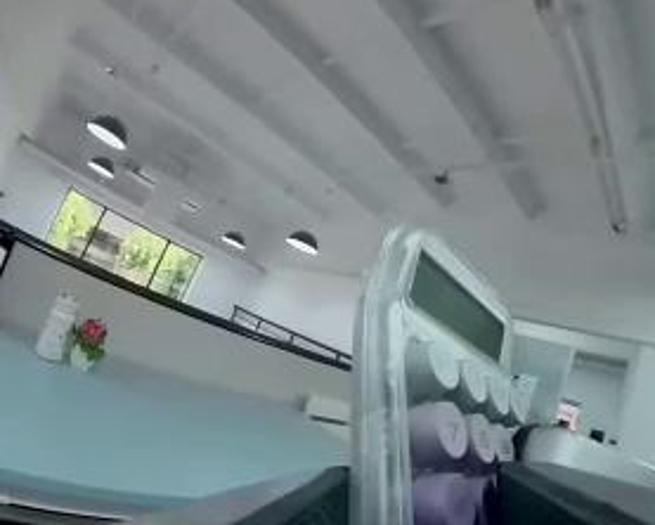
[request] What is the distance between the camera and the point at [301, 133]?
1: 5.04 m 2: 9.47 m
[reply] 1
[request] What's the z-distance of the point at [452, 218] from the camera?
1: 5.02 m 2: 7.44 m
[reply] 1
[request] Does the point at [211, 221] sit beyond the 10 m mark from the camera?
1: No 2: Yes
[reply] 1
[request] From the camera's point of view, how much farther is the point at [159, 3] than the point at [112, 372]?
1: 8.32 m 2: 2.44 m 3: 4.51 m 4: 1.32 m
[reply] 2
